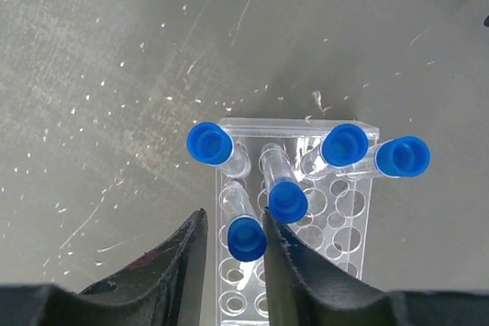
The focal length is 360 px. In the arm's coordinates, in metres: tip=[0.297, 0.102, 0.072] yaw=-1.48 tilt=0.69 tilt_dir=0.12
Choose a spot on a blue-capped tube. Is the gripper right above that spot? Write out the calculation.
Blue-capped tube: at (345, 146)
Going straight down, the gripper lands at: (234, 218)
Gap right in the image: about 0.035 m
Gap up in the image: about 0.034 m
Image right, in the arm's axes = (cos(yaw), sin(yaw)) = (cos(-1.48), sin(-1.48)) = (0.091, -0.996)
Image up, in the arm's axes = (-sin(yaw), cos(yaw)) = (0.996, 0.091)
Move = gap right * image right + gap up * image up = 0.035 * (0.091, -0.996) + 0.034 * (0.996, 0.091) = (0.037, -0.032) m
Target = tip + move = (0.297, 0.102) + (0.037, -0.032) = (0.334, 0.070) m
Length of the move = sqrt(0.037^2 + (-0.032)^2) = 0.049 m
Lined up (within 0.02 m)? 0.049 >= 0.02, so no
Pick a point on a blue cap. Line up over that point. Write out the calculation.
Blue cap: at (404, 157)
Going straight down, the gripper lands at: (234, 218)
Gap right in the image: about 0.053 m
Gap up in the image: about 0.031 m
Image right, in the arm's axes = (cos(yaw), sin(yaw)) = (cos(-1.48), sin(-1.48)) = (0.091, -0.996)
Image up, in the arm's axes = (-sin(yaw), cos(yaw)) = (0.996, 0.091)
Move = gap right * image right + gap up * image up = 0.053 * (0.091, -0.996) + 0.031 * (0.996, 0.091) = (0.036, -0.050) m
Target = tip + move = (0.297, 0.102) + (0.036, -0.050) = (0.333, 0.052) m
Length of the move = sqrt(0.036^2 + (-0.050)^2) = 0.062 m
Lined up before moving (within 0.02 m)? 0.062 >= 0.02, so no
